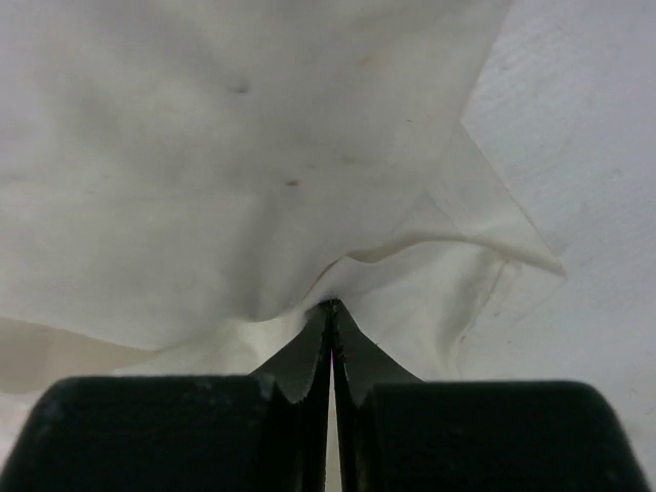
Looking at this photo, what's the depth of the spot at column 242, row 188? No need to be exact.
Around 13 cm.

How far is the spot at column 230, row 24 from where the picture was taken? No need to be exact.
Around 11 cm.

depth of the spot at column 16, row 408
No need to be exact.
Around 19 cm.

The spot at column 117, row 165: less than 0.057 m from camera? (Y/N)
N.

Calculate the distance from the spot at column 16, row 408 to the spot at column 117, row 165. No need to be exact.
Around 15 cm.

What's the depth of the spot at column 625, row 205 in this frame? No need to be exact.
Around 14 cm.

